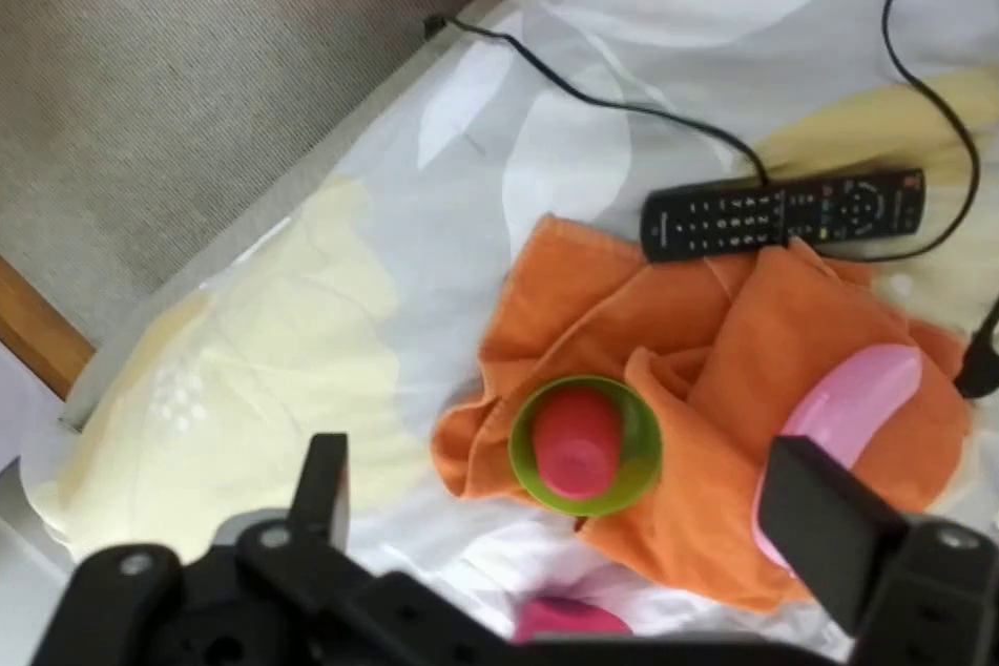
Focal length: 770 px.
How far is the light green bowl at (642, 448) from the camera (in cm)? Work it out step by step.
Physical size ≈ 11.7 cm
Edge pixels: (585, 375), (585, 518)
Size in the image = 518 − 375 = 143 px
Distance = focal length × physical size ÷ size in the image = 770 × 11.7 ÷ 143 = 63.0 cm
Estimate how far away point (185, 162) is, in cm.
125.6
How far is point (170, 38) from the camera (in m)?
1.189
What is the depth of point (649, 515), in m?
0.641
